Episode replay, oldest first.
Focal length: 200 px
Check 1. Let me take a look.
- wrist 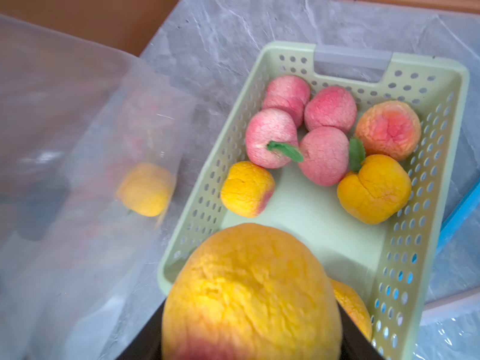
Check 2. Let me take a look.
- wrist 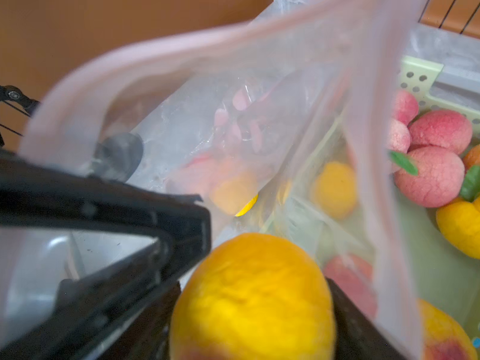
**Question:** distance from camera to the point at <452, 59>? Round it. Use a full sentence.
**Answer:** The depth of the point at <452, 59> is 31 centimetres.

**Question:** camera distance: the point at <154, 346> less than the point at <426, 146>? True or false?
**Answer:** true

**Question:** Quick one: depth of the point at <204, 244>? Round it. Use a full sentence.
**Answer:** In camera coordinates, the point at <204, 244> has a depth of 6 centimetres.

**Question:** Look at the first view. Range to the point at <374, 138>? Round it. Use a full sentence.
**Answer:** The distance between the lens and the point at <374, 138> is 21 centimetres.

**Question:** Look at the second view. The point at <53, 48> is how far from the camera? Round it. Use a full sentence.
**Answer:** The point at <53, 48> lies at roughly 33 centimetres from the camera.

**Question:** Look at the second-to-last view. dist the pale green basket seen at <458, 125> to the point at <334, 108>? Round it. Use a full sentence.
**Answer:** The direct distance between the pale green basket seen at <458, 125> and the point at <334, 108> works out to 10 centimetres.

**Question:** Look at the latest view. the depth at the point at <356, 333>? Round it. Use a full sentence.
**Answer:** The range from the camera to the point at <356, 333> is 7 centimetres.

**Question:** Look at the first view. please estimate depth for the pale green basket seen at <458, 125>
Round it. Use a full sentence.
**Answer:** Along the camera's viewing axis, the pale green basket seen at <458, 125> is 16 centimetres out.

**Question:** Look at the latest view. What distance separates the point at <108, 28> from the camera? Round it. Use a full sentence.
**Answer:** Judging by eye, the point at <108, 28> is 36 centimetres from the camera.

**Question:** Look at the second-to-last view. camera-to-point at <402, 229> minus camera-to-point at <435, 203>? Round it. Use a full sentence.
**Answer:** The point at <402, 229> is more remote from the camera than the point at <435, 203> by 4 centimetres.

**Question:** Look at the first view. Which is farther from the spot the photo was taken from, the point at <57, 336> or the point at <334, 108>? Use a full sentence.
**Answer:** When the point at <57, 336> and the point at <334, 108> are compared by camera distance, the farther is the point at <57, 336>.

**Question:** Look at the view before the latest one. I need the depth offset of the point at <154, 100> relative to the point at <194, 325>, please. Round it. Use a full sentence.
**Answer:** The extra depth of the point at <154, 100> over the point at <194, 325> is 35 centimetres.

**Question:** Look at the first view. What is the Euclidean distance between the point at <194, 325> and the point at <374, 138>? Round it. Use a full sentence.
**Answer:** In the real scene, the point at <194, 325> and the point at <374, 138> are separated by 23 centimetres, point to point.

